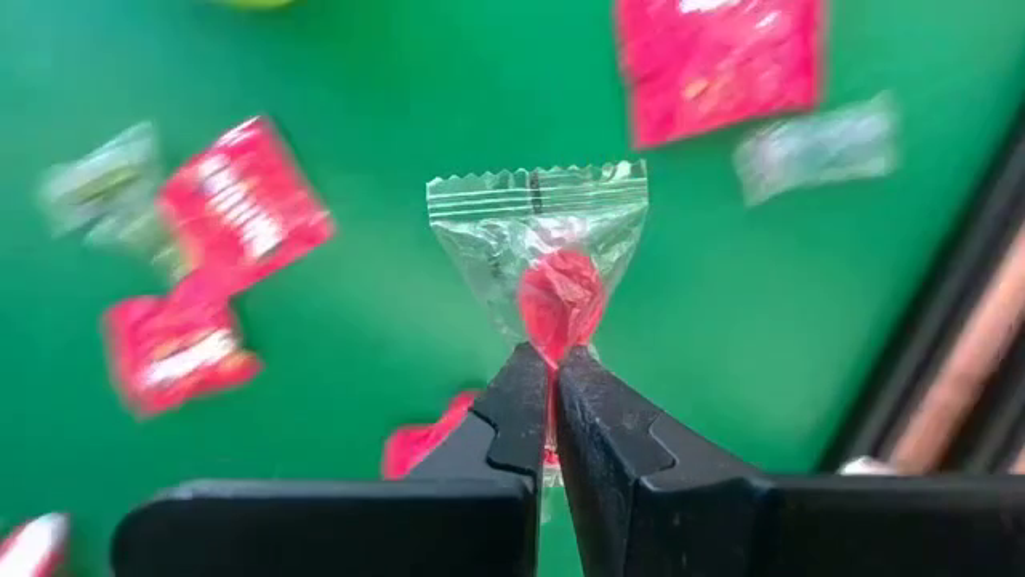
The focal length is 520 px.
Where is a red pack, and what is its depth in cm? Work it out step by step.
Pixel: (244, 210)
Endpoints: (181, 248), (300, 171)
Span in pixels = √((300 − 181)² + (248 − 171)²) = 142 px
Actual span ≈ 8.2 cm
Depth = focal length × actual span ÷ span in pixels = 520 × 8.2 ÷ 142 = 30.0 cm
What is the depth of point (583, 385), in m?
0.084
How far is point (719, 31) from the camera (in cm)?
25.1
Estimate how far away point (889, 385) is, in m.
0.264
